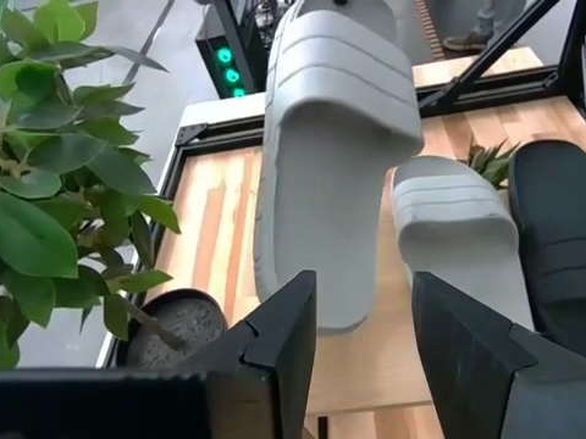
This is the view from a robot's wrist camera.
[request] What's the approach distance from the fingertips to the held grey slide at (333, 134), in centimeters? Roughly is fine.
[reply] That'd be 15 cm.
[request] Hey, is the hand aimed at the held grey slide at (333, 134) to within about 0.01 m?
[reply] No.
